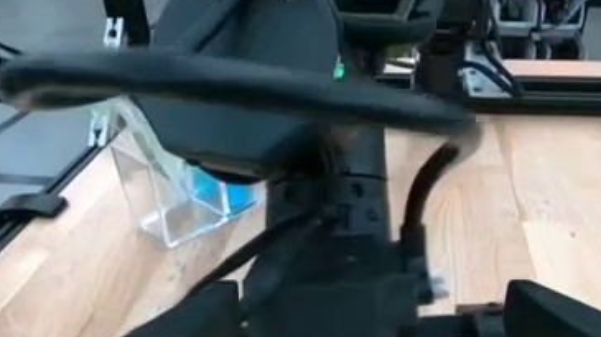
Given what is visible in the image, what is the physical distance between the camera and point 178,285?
0.383 metres

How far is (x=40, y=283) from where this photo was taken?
394mm

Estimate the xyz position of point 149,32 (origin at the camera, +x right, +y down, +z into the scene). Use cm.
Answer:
(-17.7, -15.9, 64.3)

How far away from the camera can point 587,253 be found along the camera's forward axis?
0.385m

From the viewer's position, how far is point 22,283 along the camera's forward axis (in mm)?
396

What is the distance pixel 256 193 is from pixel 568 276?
0.847ft

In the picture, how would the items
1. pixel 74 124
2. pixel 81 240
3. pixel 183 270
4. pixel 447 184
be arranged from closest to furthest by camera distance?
pixel 183 270 < pixel 81 240 < pixel 447 184 < pixel 74 124

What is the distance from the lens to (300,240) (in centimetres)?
17.6

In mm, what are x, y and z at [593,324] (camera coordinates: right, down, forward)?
(45, 24, 78)

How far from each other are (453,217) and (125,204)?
0.289m

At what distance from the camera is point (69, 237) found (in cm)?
44.5

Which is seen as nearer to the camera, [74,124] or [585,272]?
[585,272]

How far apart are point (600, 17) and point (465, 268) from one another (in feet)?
12.456

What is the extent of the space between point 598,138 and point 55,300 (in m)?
0.525

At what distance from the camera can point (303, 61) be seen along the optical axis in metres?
0.152

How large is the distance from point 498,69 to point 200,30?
1.677ft

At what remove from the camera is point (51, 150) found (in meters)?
2.399

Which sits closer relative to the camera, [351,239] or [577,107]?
[351,239]

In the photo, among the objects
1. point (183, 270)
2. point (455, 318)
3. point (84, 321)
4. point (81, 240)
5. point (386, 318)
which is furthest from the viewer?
point (81, 240)

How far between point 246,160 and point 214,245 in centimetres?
28.3

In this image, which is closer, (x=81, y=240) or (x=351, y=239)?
(x=351, y=239)

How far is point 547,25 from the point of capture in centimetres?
203.4

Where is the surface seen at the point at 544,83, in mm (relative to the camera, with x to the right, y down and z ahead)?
(290, -101, 627)
